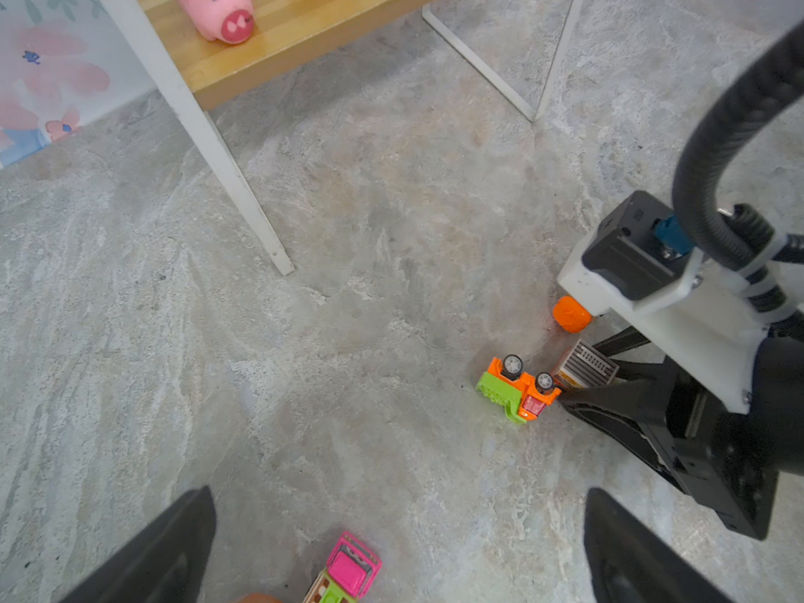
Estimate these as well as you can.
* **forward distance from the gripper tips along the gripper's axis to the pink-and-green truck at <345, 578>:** 0.062 metres
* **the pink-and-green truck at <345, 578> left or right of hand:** left
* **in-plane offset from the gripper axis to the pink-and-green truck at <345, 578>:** 0.026 metres to the left, 0.142 metres down
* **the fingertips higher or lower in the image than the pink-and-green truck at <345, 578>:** higher
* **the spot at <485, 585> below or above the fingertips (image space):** below
